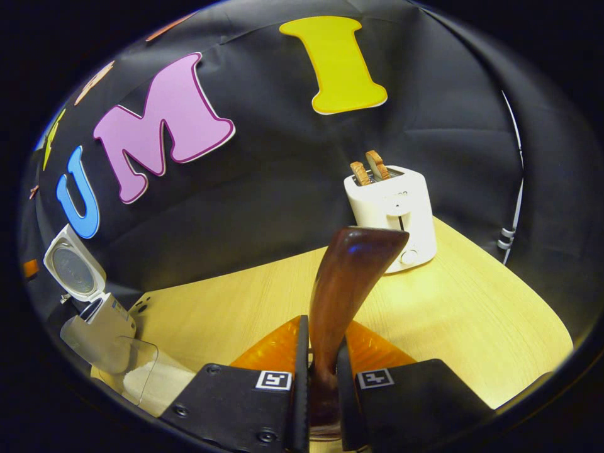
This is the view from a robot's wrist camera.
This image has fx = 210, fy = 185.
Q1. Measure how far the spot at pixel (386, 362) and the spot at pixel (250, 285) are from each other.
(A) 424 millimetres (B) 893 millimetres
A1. A

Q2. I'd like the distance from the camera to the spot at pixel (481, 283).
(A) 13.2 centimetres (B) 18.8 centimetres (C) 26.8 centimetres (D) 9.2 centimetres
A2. B

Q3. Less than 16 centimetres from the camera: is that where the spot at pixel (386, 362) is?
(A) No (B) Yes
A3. B

